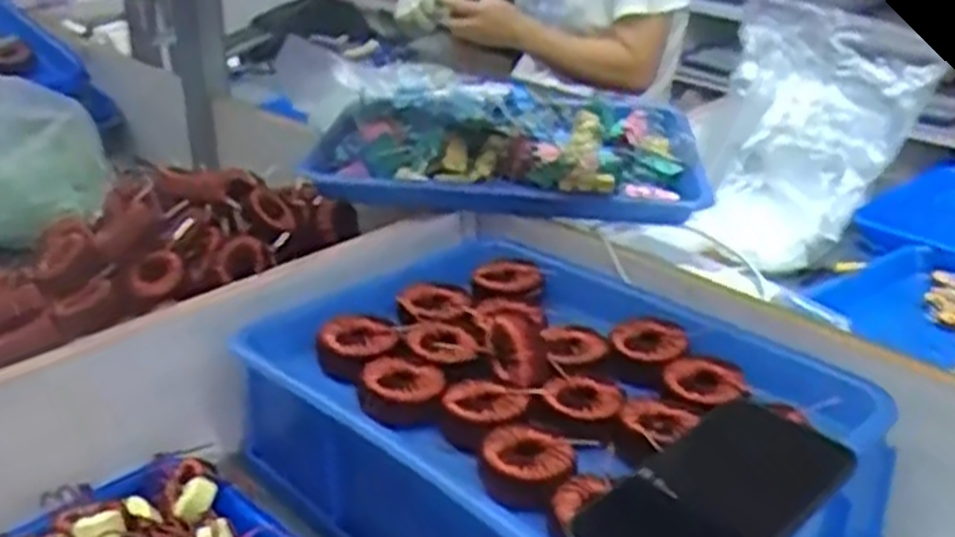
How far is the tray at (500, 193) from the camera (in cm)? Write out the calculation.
Opposite edges: (317, 144), (703, 208)
Real size ≈ 33.8 cm
Size in pixels = √((703 - 317)² + (208 - 144)²) = 391 px
Focal length ≈ 940 px
Distance from the camera = focal length × real size / size in pixels = 940 × 33.8 / 391 = 81.3 cm
